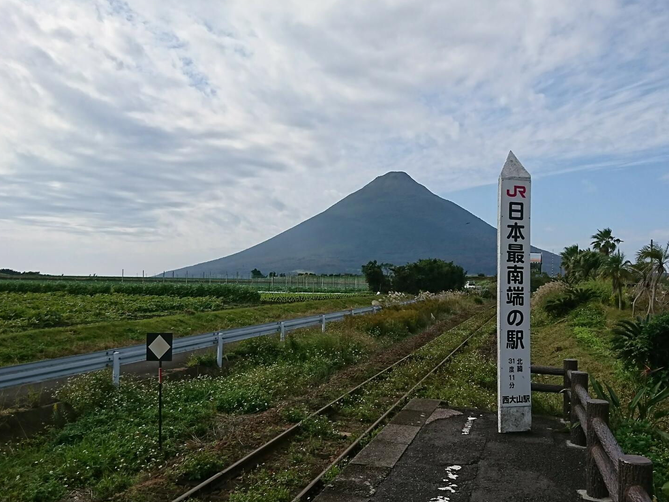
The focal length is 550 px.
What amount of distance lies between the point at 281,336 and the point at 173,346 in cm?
448

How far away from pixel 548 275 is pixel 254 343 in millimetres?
51922

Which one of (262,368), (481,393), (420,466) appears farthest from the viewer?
(262,368)

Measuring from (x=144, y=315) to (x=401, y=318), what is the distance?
10817 mm

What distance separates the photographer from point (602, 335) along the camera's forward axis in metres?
14.0

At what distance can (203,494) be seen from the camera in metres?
5.80

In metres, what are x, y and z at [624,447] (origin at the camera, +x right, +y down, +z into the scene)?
(2.85, 1.93, 5.22)

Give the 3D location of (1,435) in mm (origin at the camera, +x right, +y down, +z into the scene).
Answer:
(-4347, 2417, 7508)

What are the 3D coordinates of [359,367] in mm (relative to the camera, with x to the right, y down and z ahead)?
(625, 2862, 13533)

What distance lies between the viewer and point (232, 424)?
828cm

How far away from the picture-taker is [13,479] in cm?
611

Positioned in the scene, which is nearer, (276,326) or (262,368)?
(262,368)

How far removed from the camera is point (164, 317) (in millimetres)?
22113

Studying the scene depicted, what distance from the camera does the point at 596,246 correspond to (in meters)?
36.9

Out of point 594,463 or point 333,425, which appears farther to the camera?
point 333,425

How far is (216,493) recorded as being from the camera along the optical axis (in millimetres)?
5828

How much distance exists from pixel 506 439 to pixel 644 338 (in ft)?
10.9

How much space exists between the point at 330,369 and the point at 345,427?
4840 millimetres

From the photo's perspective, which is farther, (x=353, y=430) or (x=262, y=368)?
(x=262, y=368)

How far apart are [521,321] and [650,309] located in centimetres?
814

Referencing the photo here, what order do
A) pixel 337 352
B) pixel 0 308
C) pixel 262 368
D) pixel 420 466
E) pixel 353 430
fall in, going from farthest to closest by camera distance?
pixel 0 308 > pixel 337 352 > pixel 262 368 > pixel 353 430 > pixel 420 466

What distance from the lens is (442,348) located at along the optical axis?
16128mm
